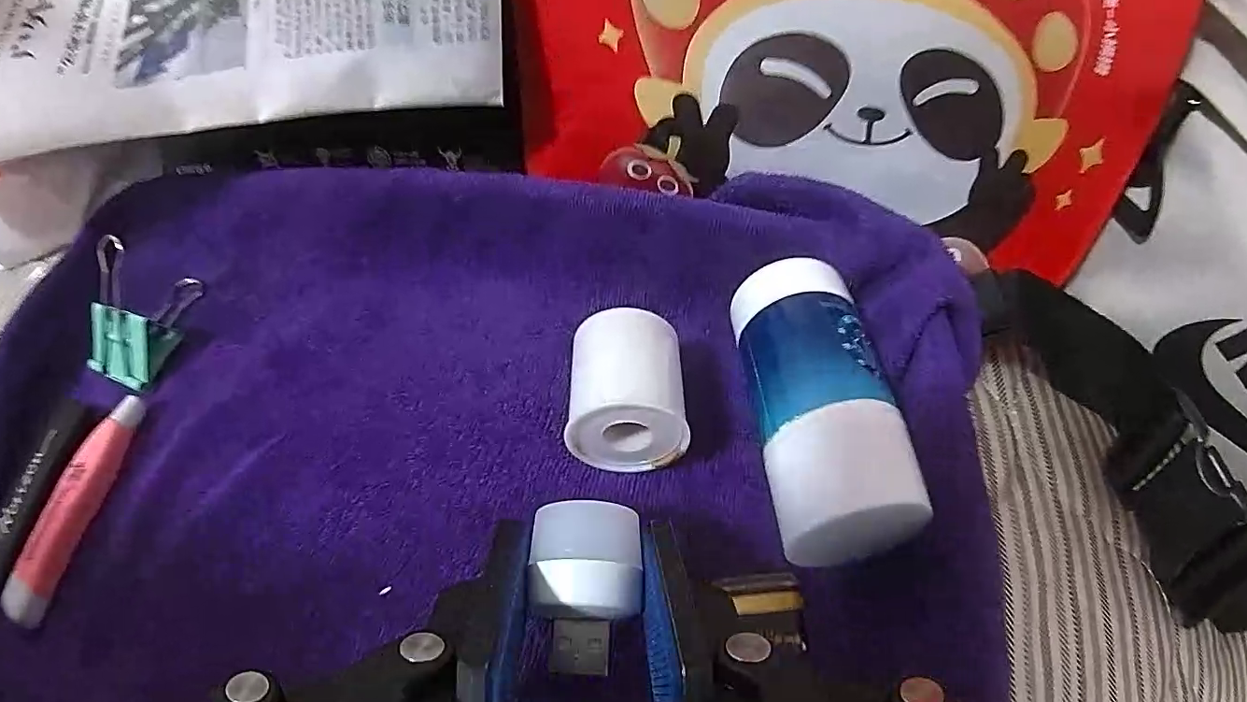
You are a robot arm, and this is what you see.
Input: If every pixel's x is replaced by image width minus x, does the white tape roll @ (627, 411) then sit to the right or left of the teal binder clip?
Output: left
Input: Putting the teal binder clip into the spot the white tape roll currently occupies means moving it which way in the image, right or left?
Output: right
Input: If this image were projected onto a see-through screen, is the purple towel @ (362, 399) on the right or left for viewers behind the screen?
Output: right
